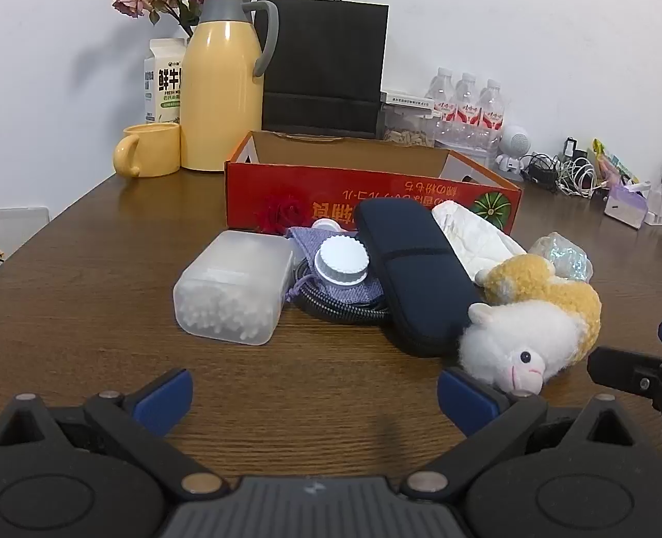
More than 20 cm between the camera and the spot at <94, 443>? Nope
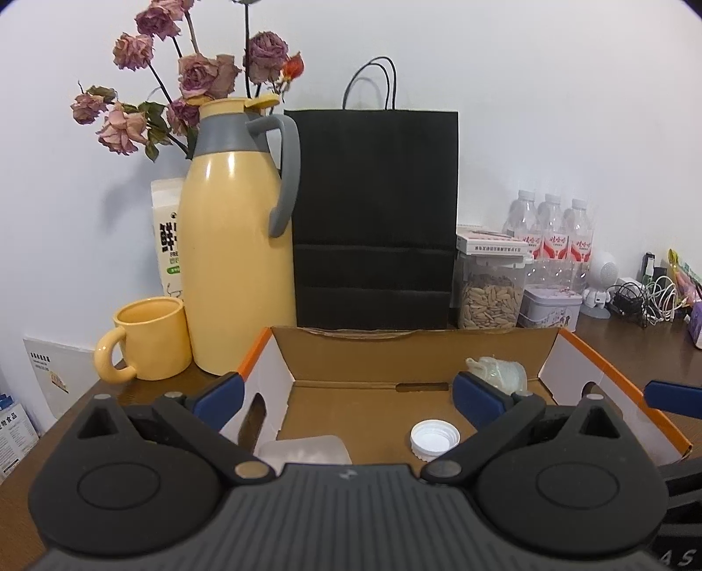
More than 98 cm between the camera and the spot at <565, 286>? Nope
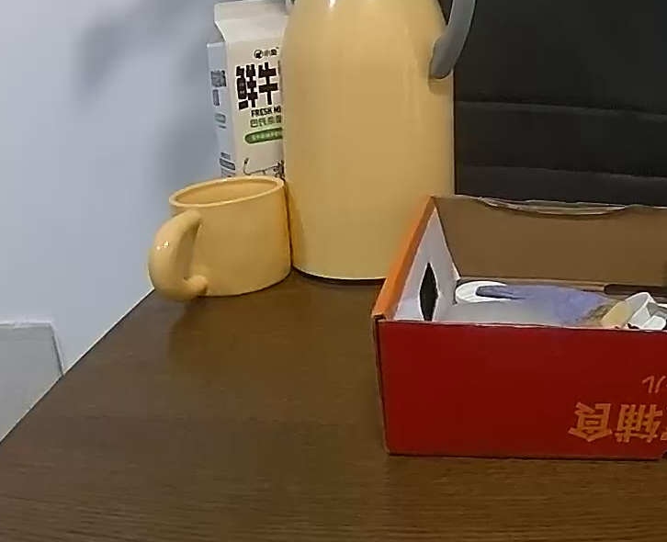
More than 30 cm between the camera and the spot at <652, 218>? Yep
